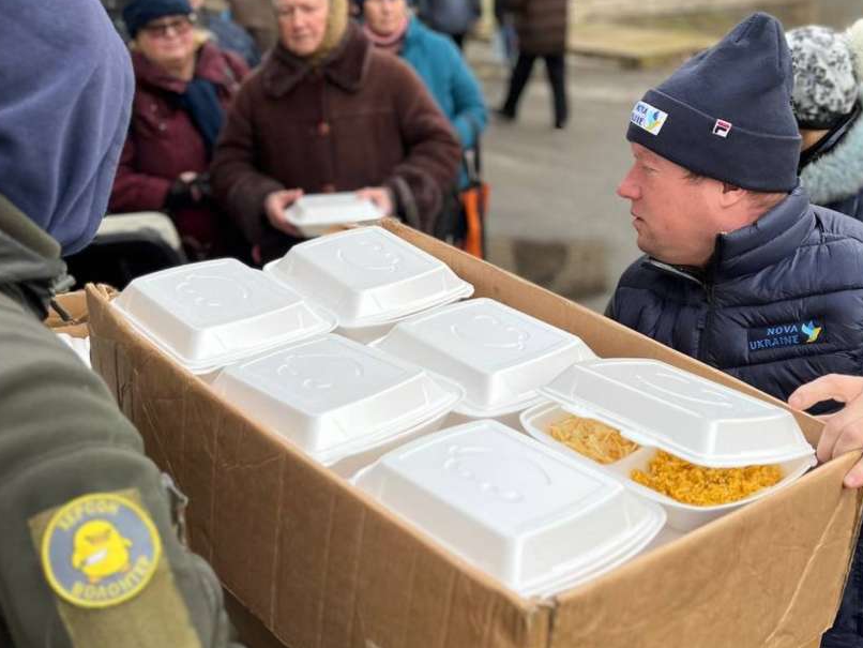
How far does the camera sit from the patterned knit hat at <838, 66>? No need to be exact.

Roughly 7 feet.

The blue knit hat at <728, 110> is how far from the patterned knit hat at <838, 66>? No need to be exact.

Roughly 2 feet.

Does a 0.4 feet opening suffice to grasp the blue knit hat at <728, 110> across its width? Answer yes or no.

No.

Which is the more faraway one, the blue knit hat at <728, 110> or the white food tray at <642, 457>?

The blue knit hat.

